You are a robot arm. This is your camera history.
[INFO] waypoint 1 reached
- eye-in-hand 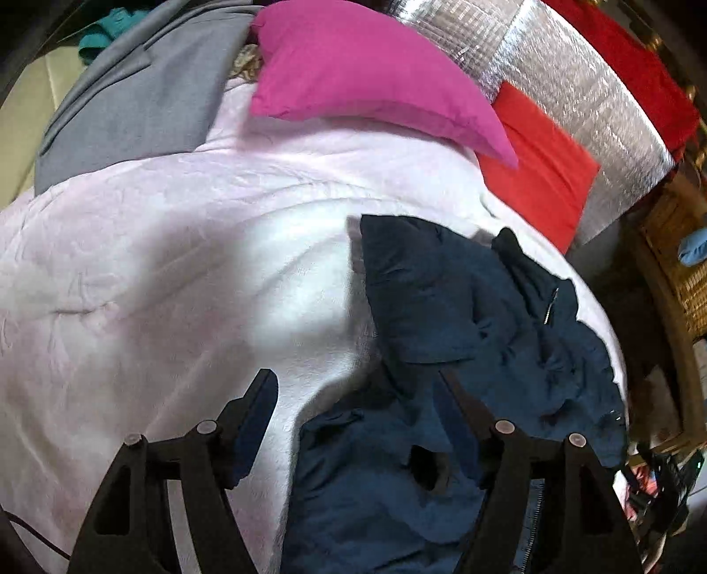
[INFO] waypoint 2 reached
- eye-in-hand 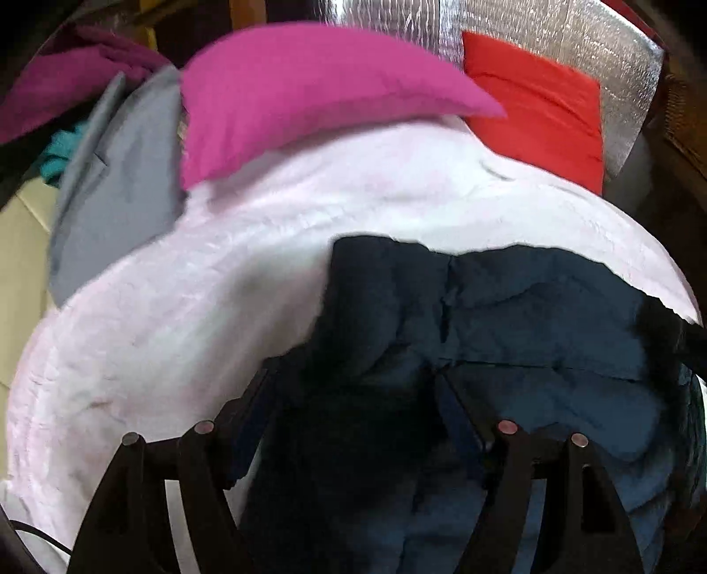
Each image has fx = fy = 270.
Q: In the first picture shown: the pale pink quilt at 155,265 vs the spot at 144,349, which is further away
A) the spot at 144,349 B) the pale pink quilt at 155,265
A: B)
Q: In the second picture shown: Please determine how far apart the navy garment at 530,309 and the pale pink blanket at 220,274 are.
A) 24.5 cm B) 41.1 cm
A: A)
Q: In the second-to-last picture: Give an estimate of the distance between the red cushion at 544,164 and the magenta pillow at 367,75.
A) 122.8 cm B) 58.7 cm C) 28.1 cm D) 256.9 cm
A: B)
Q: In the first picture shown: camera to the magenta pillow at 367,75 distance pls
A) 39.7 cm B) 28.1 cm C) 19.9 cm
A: C)
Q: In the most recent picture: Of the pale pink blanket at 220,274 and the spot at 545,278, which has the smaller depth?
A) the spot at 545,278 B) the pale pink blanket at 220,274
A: A)
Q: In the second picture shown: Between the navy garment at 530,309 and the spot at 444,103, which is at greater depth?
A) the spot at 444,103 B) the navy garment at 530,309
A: A)
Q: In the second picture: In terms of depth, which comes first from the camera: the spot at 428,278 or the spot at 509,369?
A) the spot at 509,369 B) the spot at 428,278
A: A)
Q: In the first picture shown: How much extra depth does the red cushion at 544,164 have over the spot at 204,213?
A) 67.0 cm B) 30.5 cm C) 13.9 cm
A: B)
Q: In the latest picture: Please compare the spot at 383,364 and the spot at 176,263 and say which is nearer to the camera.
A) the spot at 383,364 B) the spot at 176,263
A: A)
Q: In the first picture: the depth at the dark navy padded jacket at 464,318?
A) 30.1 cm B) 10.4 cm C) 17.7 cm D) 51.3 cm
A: C)
